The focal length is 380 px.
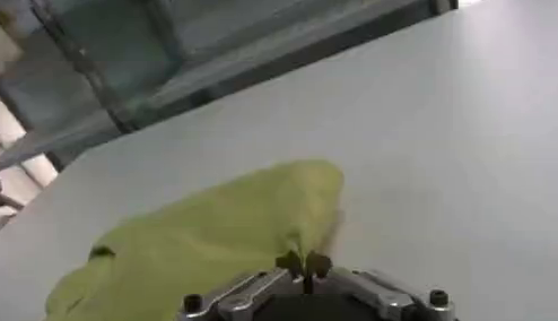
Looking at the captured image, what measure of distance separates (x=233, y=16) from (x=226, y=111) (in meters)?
0.943

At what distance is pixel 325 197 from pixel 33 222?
0.510 m

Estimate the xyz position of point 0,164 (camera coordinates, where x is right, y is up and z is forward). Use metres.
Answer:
(-1.137, -0.018, 1.564)

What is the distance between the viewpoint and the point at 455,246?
208mm

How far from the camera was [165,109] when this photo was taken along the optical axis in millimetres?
1333

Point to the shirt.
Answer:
[200,262]

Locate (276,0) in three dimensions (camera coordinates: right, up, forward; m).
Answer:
(-0.009, 0.557, 1.342)

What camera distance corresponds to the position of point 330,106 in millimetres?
429

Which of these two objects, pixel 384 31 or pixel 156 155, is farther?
pixel 384 31

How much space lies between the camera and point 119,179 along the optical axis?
553 millimetres

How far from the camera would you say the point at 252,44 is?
1.194 m

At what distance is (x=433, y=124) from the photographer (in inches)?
12.23

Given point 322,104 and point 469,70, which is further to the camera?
point 322,104

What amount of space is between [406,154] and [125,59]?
45.35 inches

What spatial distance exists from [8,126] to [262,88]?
2.209 metres

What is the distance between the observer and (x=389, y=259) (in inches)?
8.73

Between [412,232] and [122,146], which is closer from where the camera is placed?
[412,232]

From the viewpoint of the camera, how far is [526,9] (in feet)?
1.320
